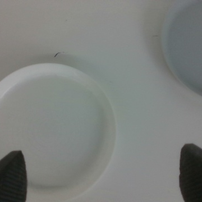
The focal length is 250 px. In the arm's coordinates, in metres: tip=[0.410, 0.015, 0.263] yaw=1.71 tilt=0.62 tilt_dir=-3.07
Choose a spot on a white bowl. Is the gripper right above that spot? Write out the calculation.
White bowl: at (47, 124)
Where the gripper would land: (95, 162)
Error right in the picture ≈ -0.065 m
Error up in the picture ≈ 0.055 m
Picture right, in the arm's axes = (cos(yaw), sin(yaw)) = (cos(1.71), sin(1.71)) = (-0.139, 0.990)
Picture up, in the arm's axes = (-sin(yaw), cos(yaw)) = (-0.990, -0.139)
Move = error right * picture right + error up * picture up = -0.065 * (-0.139, 0.990) + 0.055 * (-0.990, -0.139) = (-0.045, -0.072) m
Target = tip + move = (0.410, 0.015) + (-0.045, -0.072) = (0.365, -0.057) m
Length of the move = sqrt((-0.045)^2 + (-0.072)^2) = 0.085 m
Lined up (within 0.02 m)? 0.085 >= 0.02, so no
